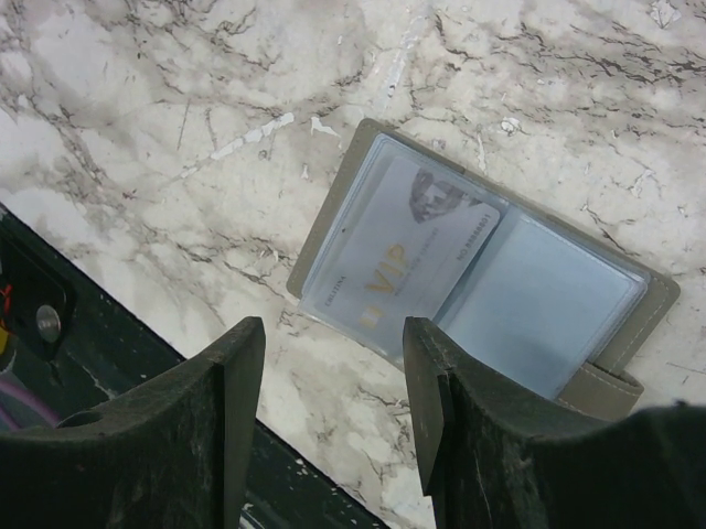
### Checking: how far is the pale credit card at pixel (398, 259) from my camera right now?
About 8.9 inches.

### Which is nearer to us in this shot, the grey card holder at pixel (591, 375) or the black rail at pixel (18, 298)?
The grey card holder.

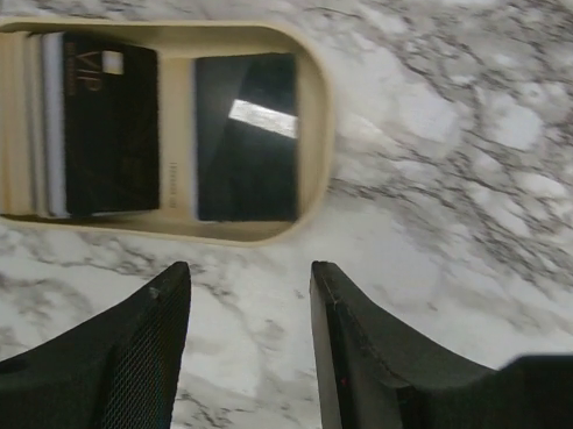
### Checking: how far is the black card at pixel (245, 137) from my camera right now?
About 10.2 inches.

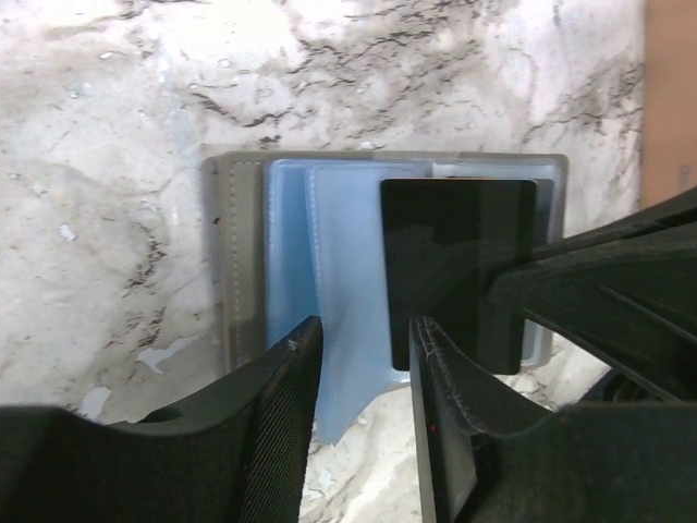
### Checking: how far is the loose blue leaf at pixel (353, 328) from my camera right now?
About 6.7 inches.

